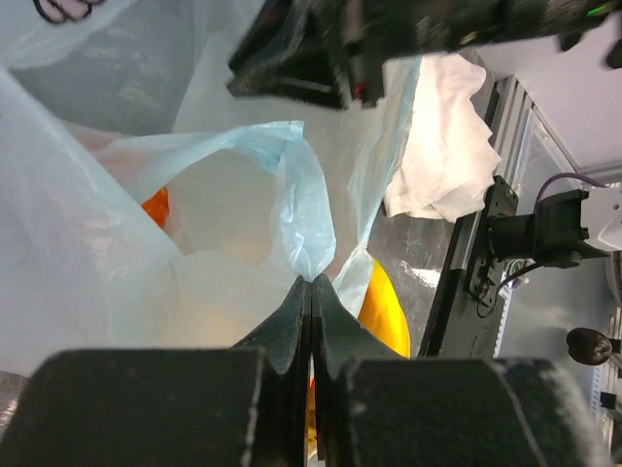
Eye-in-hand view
The photo places point 337,33 at a depth of 0.172 metres.
Seen from the camera, point 188,49 lies at a depth of 0.320 metres.
As far as I can tell, point 397,284 is 0.450 metres from the camera.
Depth-wise, point 512,257 exceeds point 607,217 by 0.123 metres.
As far as I can tell, point 555,67 is 0.624 metres from the camera.
Point 555,67 and point 337,33 sit about 0.623 metres from each other.
The 3D distance between point 512,257 and point 188,49 comes to 0.480 metres.
The photo places point 417,50 at a depth of 0.184 metres.
